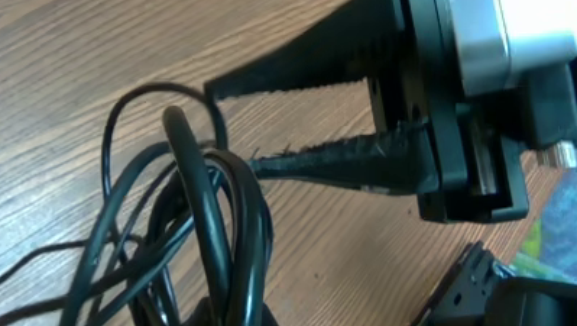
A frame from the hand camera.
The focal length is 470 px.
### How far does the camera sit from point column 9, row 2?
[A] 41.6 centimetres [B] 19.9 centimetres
A

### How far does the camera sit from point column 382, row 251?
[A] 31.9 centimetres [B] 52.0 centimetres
B

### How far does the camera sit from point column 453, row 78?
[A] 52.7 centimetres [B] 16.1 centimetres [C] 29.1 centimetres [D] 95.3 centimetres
B

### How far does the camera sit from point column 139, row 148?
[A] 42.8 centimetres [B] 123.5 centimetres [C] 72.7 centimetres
A

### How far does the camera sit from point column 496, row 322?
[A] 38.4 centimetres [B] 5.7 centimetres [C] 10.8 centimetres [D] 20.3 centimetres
A

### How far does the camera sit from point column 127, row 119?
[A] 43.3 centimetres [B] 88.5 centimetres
A

